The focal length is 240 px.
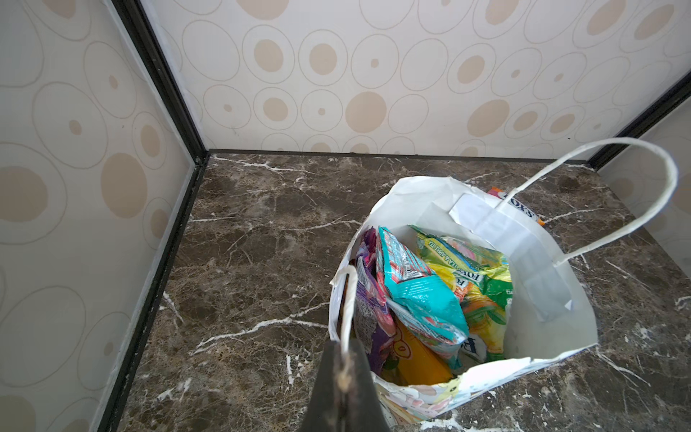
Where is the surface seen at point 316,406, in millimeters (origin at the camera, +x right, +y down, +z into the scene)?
(-7, 48, 65)

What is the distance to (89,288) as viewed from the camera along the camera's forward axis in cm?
35.4

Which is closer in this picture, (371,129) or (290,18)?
(290,18)

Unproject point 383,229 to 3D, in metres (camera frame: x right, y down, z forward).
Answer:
(0.042, 0.013, 0.252)

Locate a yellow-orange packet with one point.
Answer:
(419,359)

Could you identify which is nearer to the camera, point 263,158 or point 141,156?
point 141,156

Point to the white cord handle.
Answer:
(347, 299)

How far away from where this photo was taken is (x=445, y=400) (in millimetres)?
178

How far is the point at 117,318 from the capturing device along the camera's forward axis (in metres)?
0.403

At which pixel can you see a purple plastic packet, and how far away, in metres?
(370, 310), 0.247 metres

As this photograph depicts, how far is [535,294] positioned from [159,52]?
0.691 metres

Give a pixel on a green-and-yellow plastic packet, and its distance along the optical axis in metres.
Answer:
(474, 276), 0.256 metres

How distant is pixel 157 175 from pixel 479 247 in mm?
602

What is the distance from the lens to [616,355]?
0.434 m

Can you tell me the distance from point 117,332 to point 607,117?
1226 mm

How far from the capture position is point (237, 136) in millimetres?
635

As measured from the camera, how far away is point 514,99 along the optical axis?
610 mm

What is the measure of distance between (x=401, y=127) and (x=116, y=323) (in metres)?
0.710

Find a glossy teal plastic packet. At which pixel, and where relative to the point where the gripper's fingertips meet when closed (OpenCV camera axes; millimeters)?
[419, 299], offset (73, 23, 134)

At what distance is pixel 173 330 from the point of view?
394 mm

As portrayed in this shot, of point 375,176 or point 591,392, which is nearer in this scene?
point 591,392

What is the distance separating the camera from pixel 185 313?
1.343 feet
